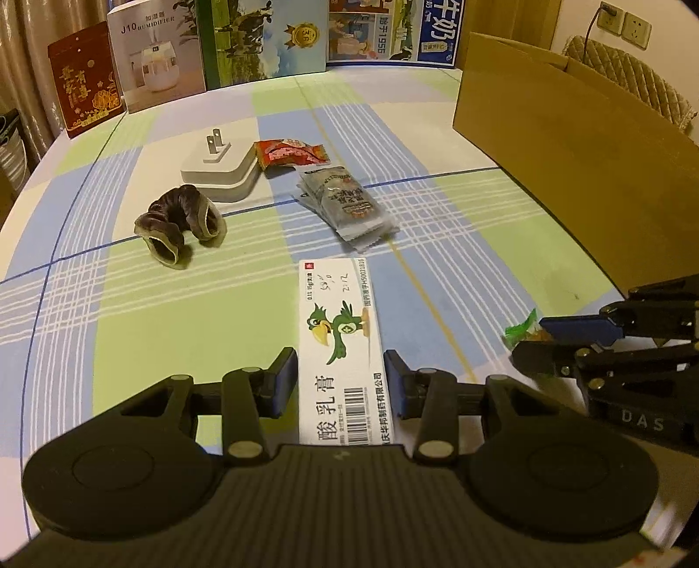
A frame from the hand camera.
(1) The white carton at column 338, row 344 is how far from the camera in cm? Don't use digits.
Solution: fourteen centimetres
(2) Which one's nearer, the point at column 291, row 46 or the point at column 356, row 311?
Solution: the point at column 356, row 311
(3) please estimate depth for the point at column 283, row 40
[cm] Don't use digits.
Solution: forty-one centimetres
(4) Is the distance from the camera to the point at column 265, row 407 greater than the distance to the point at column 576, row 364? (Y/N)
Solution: N
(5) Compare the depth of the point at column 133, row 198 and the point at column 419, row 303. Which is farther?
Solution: the point at column 133, row 198
